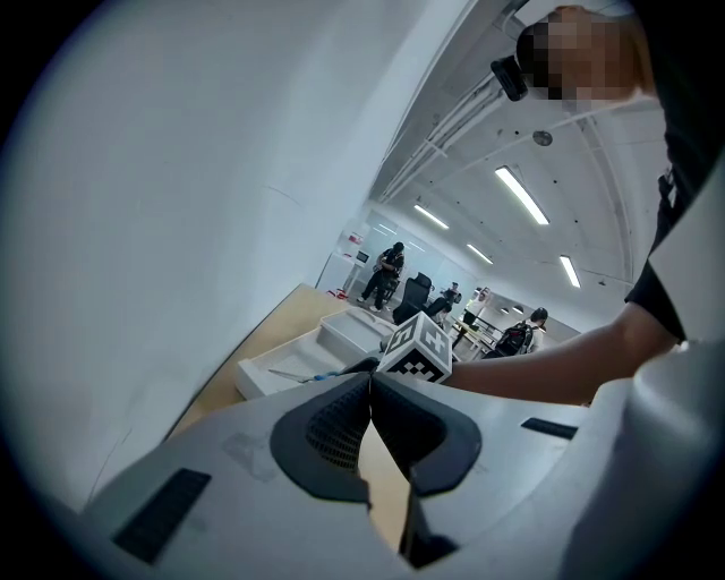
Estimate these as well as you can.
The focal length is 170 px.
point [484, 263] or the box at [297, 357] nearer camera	box at [297, 357]
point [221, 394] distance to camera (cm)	19.6
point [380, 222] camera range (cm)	483.3
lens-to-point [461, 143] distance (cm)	223.7
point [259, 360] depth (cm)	24.4
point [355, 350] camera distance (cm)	37.8
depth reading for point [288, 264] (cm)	45.5
